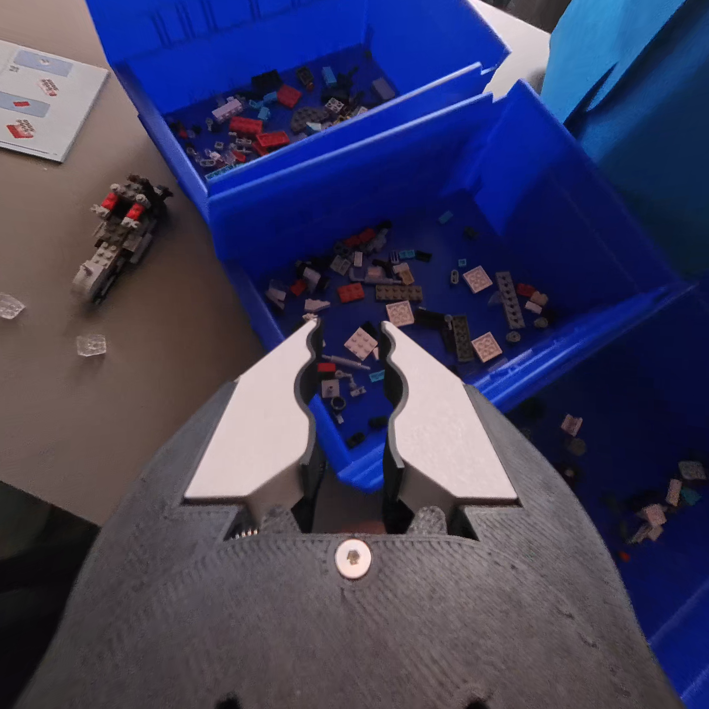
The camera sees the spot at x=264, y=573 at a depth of 0.048 m.
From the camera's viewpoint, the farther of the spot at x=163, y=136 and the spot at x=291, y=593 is the spot at x=163, y=136.
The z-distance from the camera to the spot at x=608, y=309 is 0.248 m.
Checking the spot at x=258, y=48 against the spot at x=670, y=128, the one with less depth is the spot at x=670, y=128.
